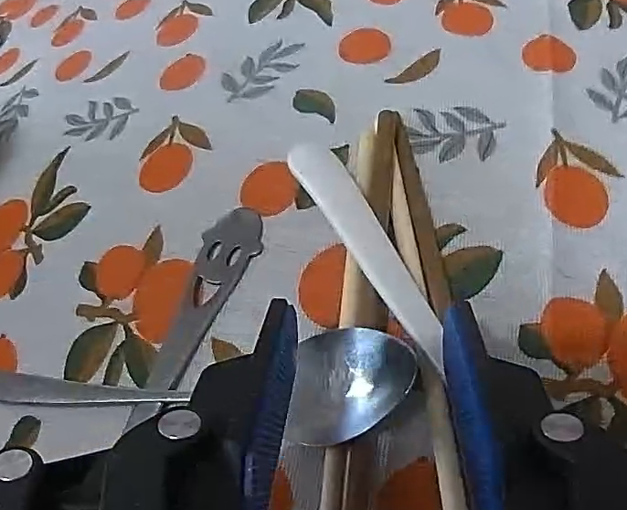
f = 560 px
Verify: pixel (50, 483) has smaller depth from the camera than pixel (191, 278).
yes
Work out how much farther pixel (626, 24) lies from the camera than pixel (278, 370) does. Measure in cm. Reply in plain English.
Approximately 7.7 cm.
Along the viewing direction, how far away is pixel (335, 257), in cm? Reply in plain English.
Around 16.2 cm.
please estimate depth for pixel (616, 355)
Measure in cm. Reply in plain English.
It's about 12.7 cm away.
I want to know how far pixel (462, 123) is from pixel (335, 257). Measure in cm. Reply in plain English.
Close to 6.2 cm.
